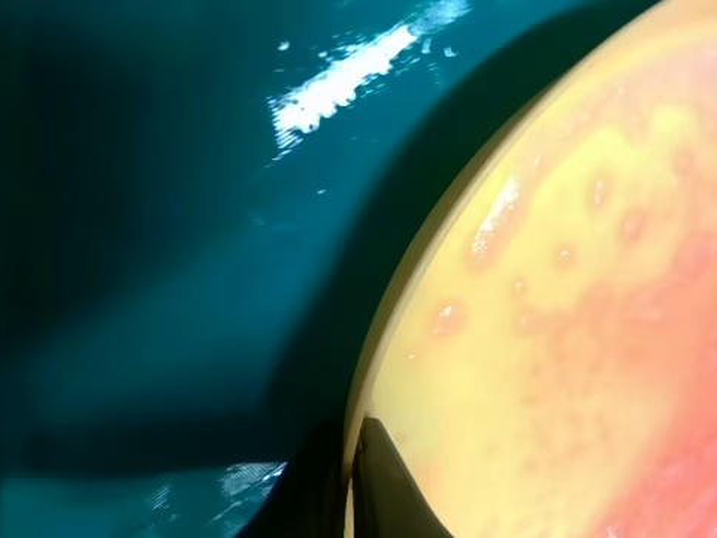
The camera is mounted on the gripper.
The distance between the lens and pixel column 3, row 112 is 0.066 metres.
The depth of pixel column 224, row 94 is 0.075 metres.
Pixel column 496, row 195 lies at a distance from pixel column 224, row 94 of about 0.050 metres.
